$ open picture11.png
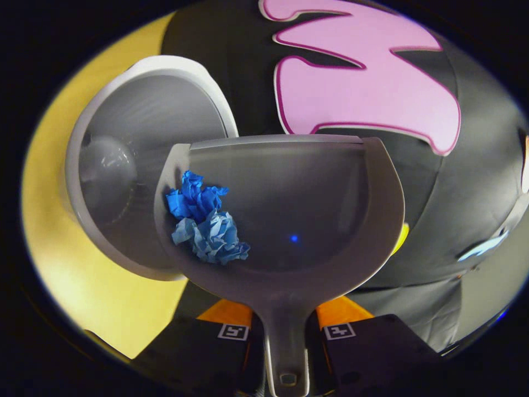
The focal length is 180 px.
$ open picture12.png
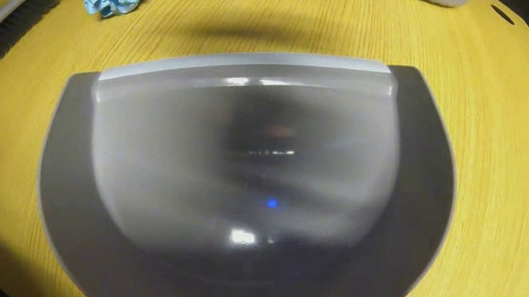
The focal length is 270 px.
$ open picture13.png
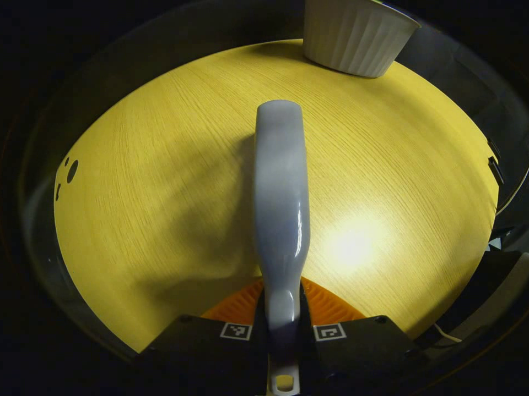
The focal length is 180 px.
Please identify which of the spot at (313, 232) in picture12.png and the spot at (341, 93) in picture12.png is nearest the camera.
It looks like the spot at (313, 232) in picture12.png is nearer.
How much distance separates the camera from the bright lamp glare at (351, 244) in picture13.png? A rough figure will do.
6 in.
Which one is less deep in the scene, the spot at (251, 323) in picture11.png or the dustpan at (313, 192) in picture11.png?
Closer: the spot at (251, 323) in picture11.png
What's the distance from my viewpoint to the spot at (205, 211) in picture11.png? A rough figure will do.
Roughly 5 in.
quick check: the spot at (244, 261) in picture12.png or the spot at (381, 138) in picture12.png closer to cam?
The spot at (244, 261) in picture12.png is in front.
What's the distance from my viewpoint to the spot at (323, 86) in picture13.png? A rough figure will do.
Approximately 7 in.
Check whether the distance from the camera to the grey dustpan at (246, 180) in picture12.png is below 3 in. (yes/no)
No
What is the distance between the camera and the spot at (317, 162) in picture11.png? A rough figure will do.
6 in.
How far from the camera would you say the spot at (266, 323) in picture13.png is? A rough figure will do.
It's 3 in away.
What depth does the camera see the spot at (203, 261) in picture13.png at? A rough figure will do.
Maybe 6 in.
